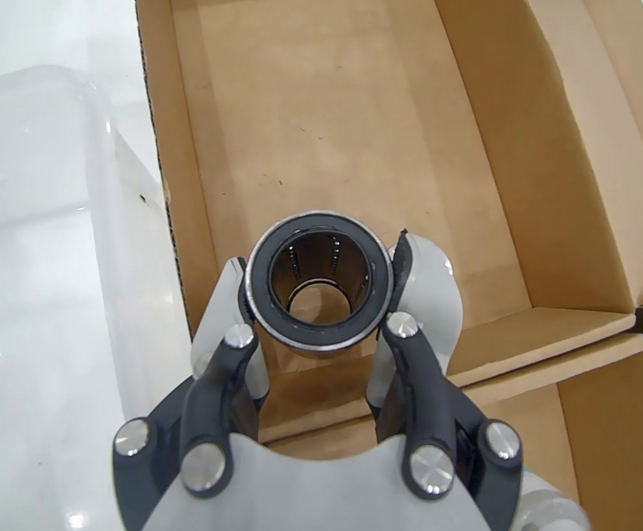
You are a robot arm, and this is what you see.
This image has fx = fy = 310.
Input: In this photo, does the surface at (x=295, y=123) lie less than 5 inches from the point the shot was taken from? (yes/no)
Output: no
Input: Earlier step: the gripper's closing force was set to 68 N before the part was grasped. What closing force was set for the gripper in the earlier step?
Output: The closing force was set to 68 N.
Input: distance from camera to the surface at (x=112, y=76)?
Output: About 7.9 inches.
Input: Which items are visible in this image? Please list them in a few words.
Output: Robot gripper, ring-shaped cylindrical part, cardboard boxes, translucent plastic bin
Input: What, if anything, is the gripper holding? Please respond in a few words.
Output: A hollow cylindrical bearing-like part
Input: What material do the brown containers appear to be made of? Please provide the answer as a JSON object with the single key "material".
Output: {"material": "cardboard"}
